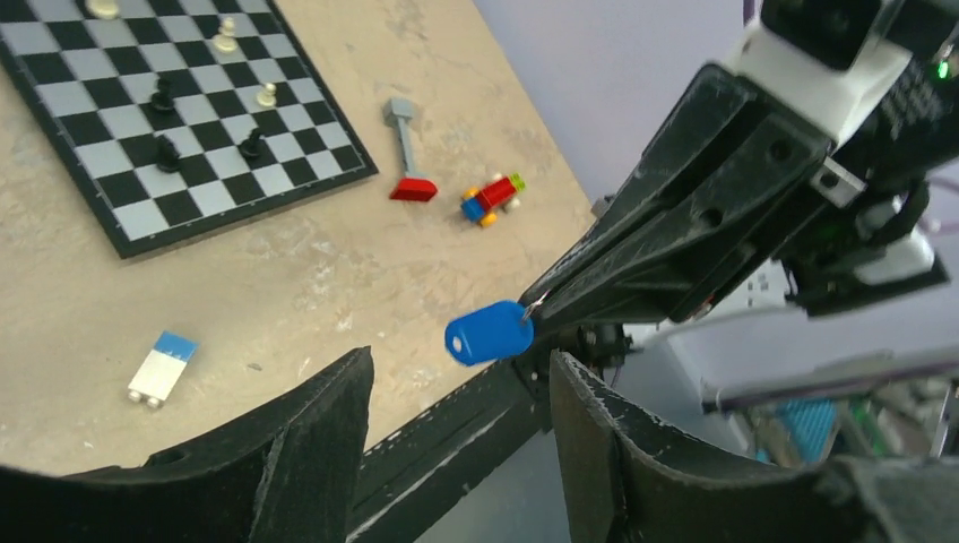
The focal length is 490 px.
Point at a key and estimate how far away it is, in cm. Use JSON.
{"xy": [491, 334], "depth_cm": 19.3}
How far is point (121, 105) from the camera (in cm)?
51.0
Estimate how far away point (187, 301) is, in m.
0.501
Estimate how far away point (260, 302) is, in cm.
54.2
